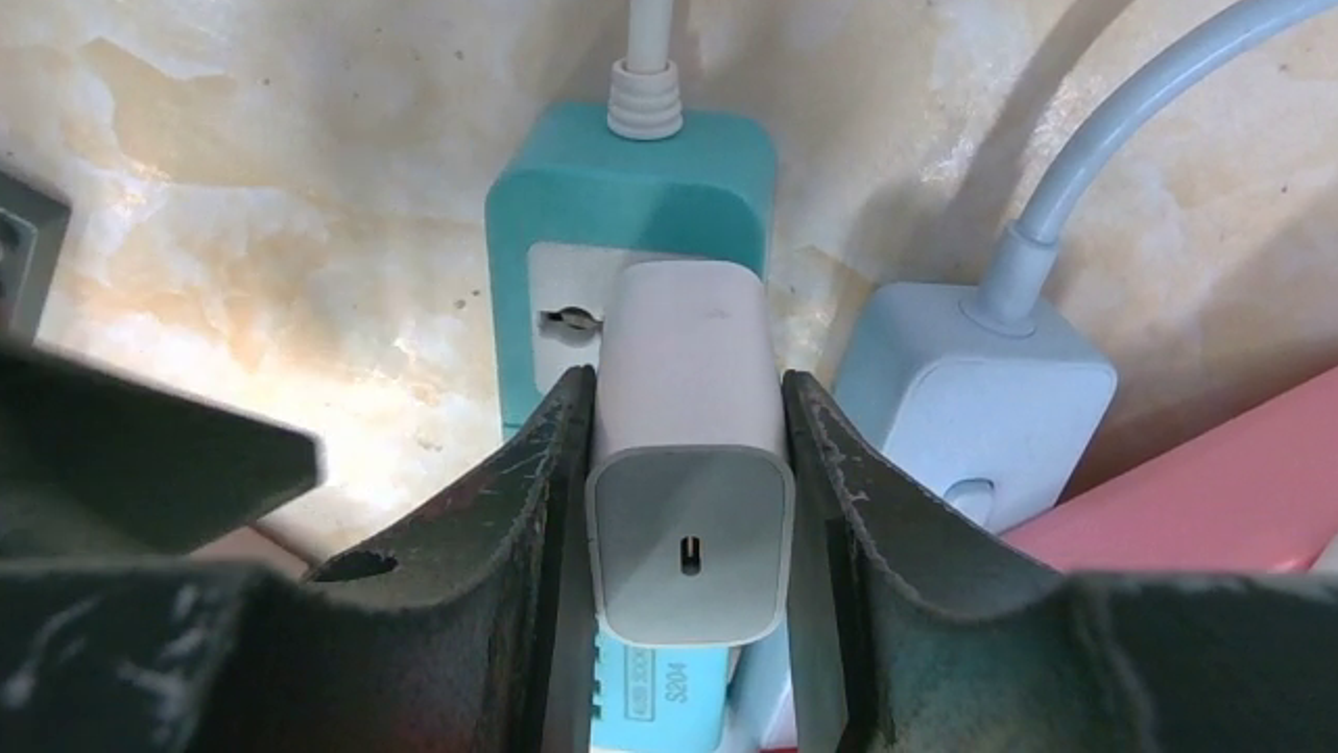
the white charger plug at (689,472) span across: 2.4 cm.
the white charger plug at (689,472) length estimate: 5.6 cm.
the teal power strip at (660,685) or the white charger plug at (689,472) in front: The white charger plug.
